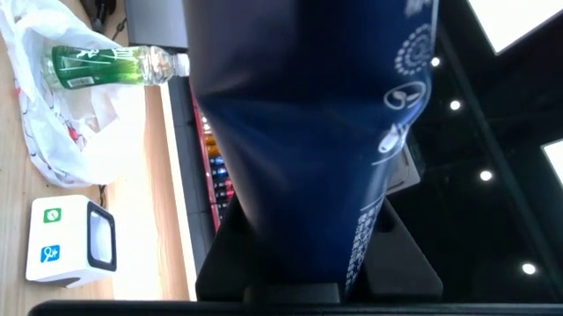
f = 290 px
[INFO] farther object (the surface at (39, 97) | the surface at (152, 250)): the surface at (152, 250)
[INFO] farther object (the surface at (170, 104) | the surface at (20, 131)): the surface at (170, 104)
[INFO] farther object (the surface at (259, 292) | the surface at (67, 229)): the surface at (67, 229)
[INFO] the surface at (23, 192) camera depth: 34.8 centimeters
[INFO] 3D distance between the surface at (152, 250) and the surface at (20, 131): 44.4 centimeters
